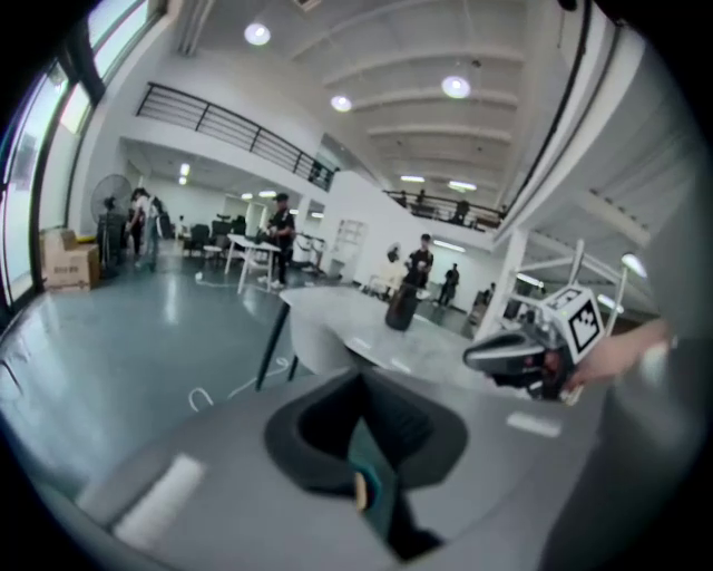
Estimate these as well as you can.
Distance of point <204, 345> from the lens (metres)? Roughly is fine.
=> 1.1
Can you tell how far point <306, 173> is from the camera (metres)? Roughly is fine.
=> 4.9
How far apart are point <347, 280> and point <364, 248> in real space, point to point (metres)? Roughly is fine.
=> 1.1
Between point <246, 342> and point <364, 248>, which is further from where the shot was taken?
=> point <364, 248>
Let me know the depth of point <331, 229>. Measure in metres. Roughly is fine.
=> 5.4
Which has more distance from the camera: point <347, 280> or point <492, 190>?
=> point <492, 190>
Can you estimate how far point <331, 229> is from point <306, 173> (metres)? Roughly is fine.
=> 2.2
